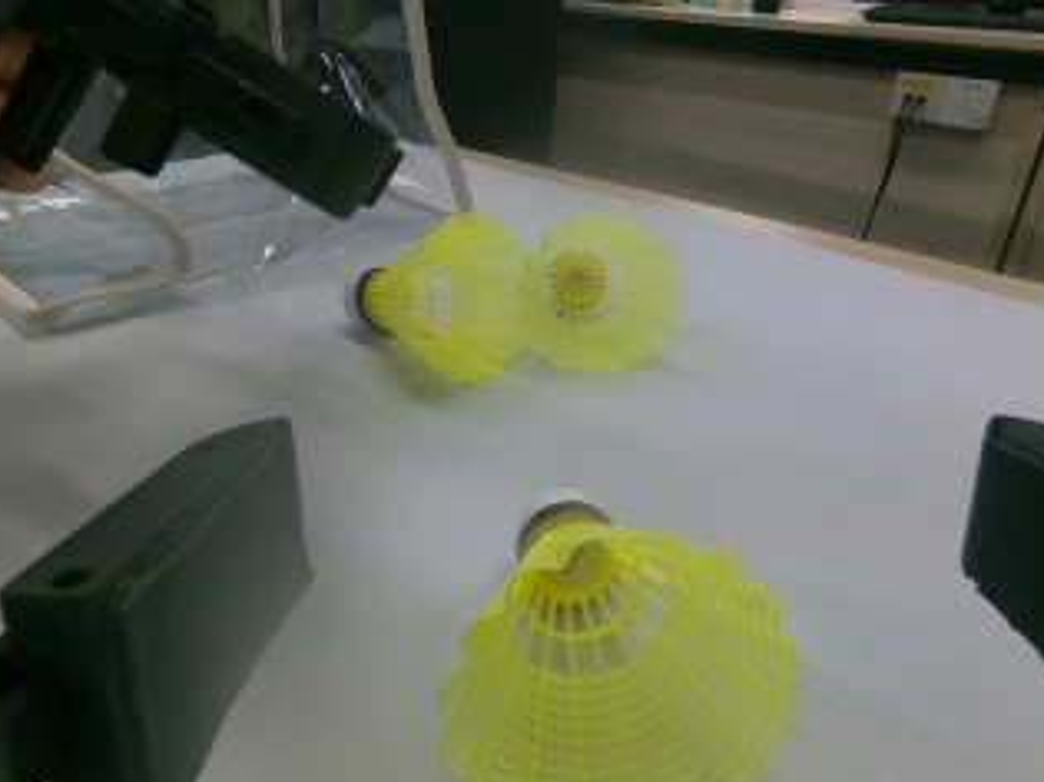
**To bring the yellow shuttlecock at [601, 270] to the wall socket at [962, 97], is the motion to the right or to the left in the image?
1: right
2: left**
1

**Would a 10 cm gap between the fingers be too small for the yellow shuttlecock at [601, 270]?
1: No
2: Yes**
1

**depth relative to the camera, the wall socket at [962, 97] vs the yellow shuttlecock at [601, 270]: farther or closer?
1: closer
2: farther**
2

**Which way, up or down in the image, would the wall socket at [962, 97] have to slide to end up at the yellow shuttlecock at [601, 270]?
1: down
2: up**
1

